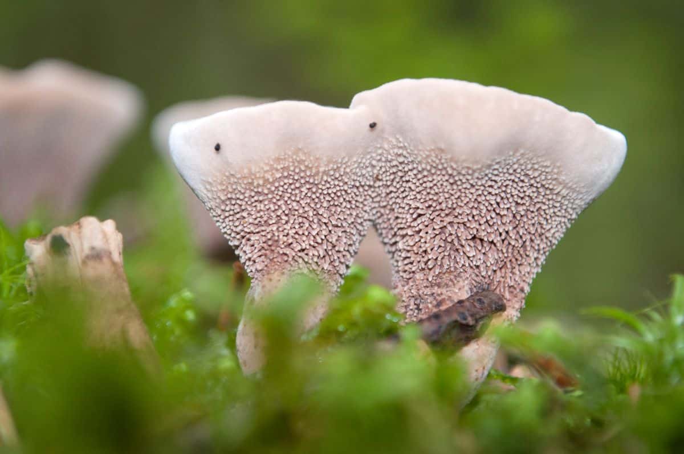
Input: which one closer to camera, the surface at [334, 204] or the surface at [47, 355]? Tell me briefly.
Output: The nearer one is the surface at [47, 355].
Input: Quick sanity check: the mushroom stem near [253, 328] more than 0.05 meters out from the camera?
Output: yes
Input: Measure how far the mushroom stem near [253, 328] and the mushroom near [402, 178] are from each other. [m] Tell me briefly.
Output: It's about 0.029 meters.
Input: How far away does the mushroom near [402, 178] sit from the point where this was shot? [m] Tell me briefly.
Output: The camera is 0.131 meters from the mushroom near [402, 178].
Input: Where along the depth axis is the surface at [493, 260], counting from the camera? [m] Tell me briefly.
Output: It's about 0.133 meters away.
